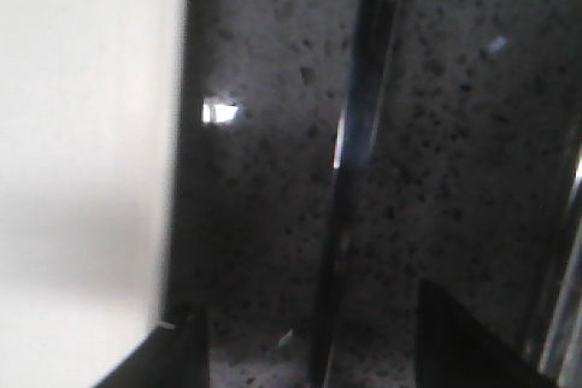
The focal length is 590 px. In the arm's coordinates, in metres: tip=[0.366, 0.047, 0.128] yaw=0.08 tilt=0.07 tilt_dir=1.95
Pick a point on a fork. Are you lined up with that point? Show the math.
Fork: pixel (345, 210)
Going straight down, the gripper lands at: (320, 307)
Error right in the picture ≈ 0.005 m
Error up in the picture ≈ 0.023 m
Picture right, in the arm's axes = (cos(yaw), sin(yaw)) = (cos(0.08), sin(0.08)) = (0.997, 0.080)
Picture up, in the arm's axes = (-sin(yaw), cos(yaw)) = (-0.080, 0.997)
Move = error right × picture right + error up × picture up = 0.005 × (0.997, 0.080) + 0.023 × (-0.080, 0.997) = (0.003, 0.023) m
Target = tip + move = (0.366, 0.047) + (0.003, 0.023) = (0.369, 0.070) m
Length of the move = √(0.003² + 0.023²) = 0.023 m
Lined up (within 0.02 m)? 0.023 ≥ 0.02, so no
